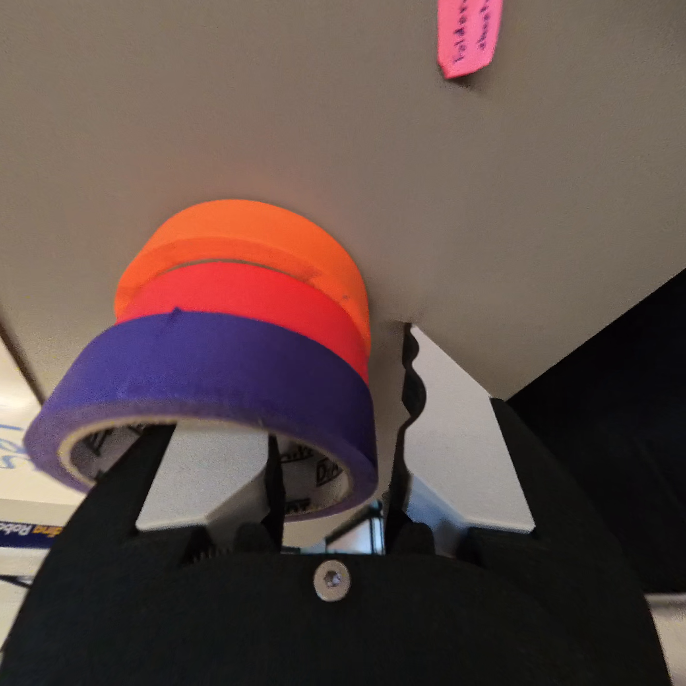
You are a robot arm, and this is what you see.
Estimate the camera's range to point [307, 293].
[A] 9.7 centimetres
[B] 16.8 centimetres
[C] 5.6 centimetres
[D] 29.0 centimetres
A
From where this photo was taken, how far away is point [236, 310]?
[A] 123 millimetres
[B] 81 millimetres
B
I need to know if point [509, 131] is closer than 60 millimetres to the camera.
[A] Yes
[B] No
B
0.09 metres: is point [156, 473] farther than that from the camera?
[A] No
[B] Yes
A
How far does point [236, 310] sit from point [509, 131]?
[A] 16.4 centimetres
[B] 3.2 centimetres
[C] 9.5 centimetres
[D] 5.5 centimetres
C
